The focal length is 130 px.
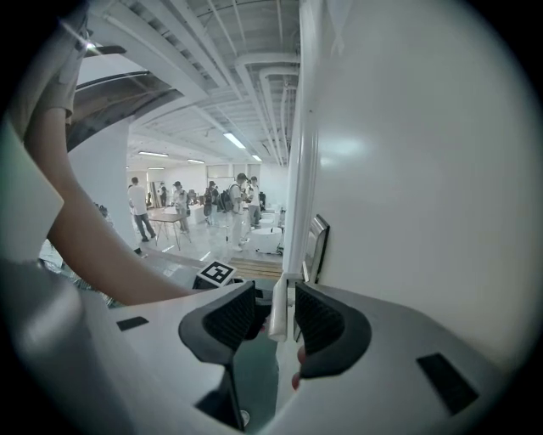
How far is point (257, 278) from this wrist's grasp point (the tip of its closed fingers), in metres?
1.878

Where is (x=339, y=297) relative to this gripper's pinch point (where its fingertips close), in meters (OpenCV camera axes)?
(0.050, -0.002, -0.035)

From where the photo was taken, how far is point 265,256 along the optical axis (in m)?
2.707

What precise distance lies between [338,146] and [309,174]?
16.0cm

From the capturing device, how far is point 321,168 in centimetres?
21.7

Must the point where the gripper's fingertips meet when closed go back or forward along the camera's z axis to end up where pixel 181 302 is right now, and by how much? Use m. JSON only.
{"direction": "back", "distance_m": 0.046}

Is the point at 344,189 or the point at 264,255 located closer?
the point at 344,189

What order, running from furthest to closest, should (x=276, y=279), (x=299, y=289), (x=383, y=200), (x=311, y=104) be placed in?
(x=276, y=279), (x=311, y=104), (x=299, y=289), (x=383, y=200)

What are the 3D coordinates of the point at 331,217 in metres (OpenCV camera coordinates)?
(0.075, -0.002, 0.160)

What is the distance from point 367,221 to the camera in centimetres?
8.0

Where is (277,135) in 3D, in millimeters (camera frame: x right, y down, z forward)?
(49, -1648, 2233)

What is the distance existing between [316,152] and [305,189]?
9.3 centimetres

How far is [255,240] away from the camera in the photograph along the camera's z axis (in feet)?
9.207

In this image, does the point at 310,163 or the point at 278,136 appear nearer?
the point at 310,163

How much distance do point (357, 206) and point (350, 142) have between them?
0.214ft

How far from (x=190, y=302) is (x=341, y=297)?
3.77 inches

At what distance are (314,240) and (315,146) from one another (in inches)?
8.06

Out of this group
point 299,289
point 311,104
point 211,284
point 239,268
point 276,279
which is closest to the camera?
point 299,289

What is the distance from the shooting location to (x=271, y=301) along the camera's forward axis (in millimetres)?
231

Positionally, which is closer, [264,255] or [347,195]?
[347,195]

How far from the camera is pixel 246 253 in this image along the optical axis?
8.934 ft

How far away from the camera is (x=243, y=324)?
79 millimetres

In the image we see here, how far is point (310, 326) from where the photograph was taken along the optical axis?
7.7 cm

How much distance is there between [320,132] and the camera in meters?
0.214

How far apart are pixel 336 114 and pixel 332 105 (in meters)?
0.029

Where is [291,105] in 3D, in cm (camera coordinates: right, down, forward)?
(22.5, -151.3, 135.5)

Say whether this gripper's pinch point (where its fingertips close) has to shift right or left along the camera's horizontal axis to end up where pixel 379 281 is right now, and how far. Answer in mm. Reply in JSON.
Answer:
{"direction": "right", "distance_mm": 69}
